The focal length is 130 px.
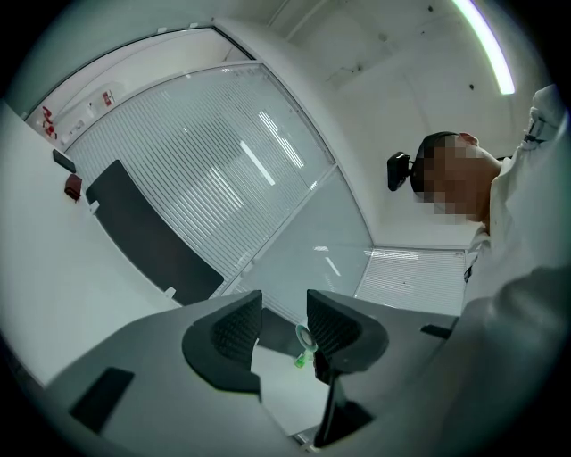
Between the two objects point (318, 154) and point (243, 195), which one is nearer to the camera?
point (243, 195)

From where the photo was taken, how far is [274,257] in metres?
0.837

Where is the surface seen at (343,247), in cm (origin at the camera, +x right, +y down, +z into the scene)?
(58.9, 21.3, 128.1)

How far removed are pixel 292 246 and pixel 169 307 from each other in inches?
30.17

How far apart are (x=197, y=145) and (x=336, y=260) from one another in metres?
1.370

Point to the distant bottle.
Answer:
(306, 346)

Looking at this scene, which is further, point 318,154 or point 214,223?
point 318,154

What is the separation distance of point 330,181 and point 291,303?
1.093m

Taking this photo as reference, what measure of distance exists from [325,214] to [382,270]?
1108mm

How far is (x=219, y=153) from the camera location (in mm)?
667

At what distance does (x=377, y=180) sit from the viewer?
4.946 ft

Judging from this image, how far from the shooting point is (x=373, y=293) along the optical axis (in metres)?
1.289

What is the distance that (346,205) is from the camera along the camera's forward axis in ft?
4.383

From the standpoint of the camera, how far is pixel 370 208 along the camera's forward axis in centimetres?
165.0

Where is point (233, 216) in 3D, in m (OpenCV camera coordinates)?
(-0.285, -0.056, 0.712)

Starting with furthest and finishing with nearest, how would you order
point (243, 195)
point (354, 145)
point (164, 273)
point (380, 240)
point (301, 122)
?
point (380, 240), point (354, 145), point (301, 122), point (243, 195), point (164, 273)

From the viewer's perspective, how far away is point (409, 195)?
133.6 cm

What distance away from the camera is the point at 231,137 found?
706 millimetres
